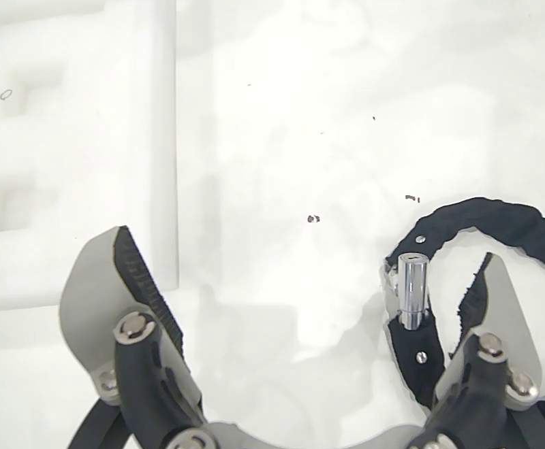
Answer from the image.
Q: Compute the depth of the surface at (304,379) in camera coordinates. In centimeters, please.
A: I'd estimate 21.5cm.
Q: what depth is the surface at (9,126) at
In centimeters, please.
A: 25.7cm.
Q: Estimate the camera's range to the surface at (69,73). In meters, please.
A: Around 0.270m.
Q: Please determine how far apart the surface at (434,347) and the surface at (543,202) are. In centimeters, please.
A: Best guess: 16.1cm.
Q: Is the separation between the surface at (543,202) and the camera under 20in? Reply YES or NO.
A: YES.
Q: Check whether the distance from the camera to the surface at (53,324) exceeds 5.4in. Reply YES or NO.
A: YES.
